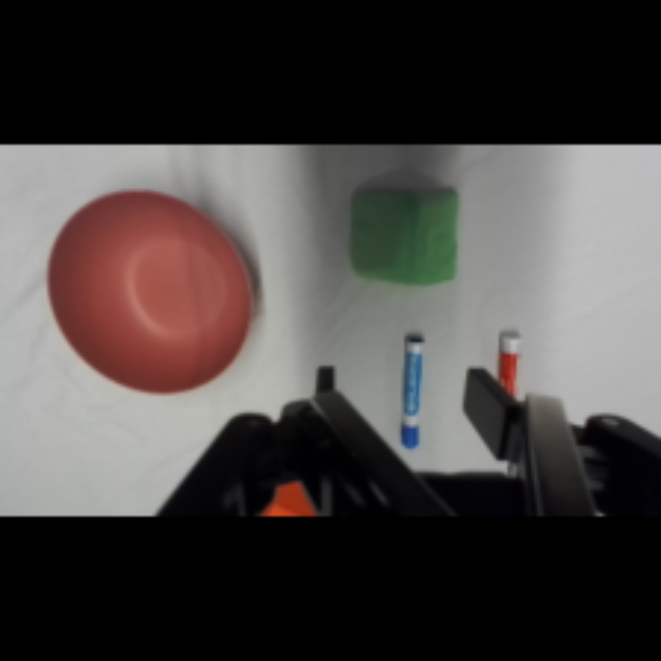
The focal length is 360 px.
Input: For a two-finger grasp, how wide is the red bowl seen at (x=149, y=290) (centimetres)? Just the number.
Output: 18.0
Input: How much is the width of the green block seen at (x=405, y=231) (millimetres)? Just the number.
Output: 97
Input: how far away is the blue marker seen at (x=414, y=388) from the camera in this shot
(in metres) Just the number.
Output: 0.367
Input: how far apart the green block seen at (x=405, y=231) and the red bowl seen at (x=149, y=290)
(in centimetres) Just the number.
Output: 25.4
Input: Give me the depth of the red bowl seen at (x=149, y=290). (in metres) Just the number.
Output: 0.353
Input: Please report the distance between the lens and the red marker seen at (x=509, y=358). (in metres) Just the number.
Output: 0.359
